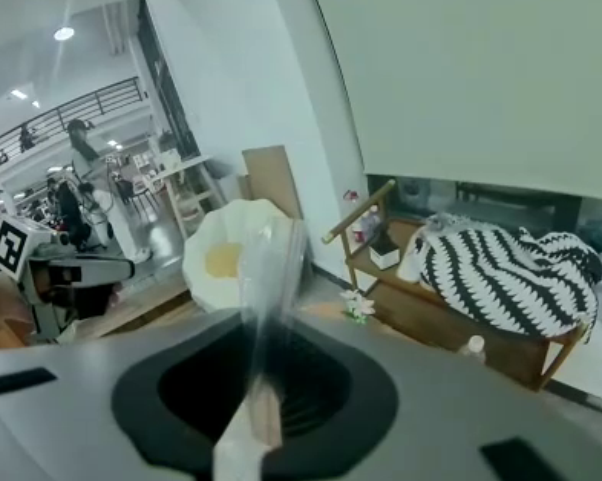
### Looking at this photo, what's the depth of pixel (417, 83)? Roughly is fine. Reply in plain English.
Judging by eye, pixel (417, 83) is 744 mm from the camera.

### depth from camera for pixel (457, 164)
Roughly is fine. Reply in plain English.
The camera is separated from pixel (457, 164) by 826 mm.

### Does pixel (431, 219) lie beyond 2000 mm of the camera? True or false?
false

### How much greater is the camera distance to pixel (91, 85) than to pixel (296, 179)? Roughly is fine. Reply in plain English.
Along the depth axis, pixel (91, 85) lies beyond pixel (296, 179) by 2122 mm.

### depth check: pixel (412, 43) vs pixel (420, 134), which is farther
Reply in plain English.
Comparing pixel (412, 43) with pixel (420, 134), the object at greater depth is pixel (420, 134).

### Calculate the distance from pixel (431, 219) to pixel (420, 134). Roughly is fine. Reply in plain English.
Pixel (431, 219) and pixel (420, 134) sit about 382 mm from each other.

